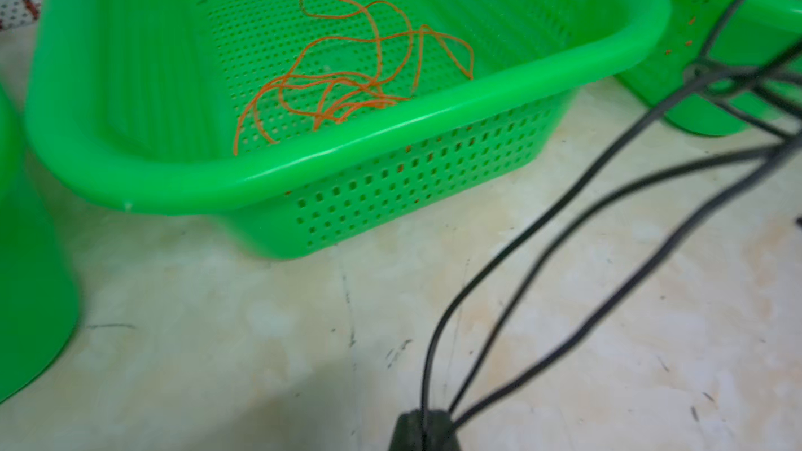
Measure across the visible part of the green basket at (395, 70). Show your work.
Actual size: about 21.9 cm
Edges: (33, 70), (621, 70)
Size in the image = 621 - 33 = 588 px
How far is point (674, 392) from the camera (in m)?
0.168
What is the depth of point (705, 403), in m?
0.165
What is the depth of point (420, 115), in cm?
12.3
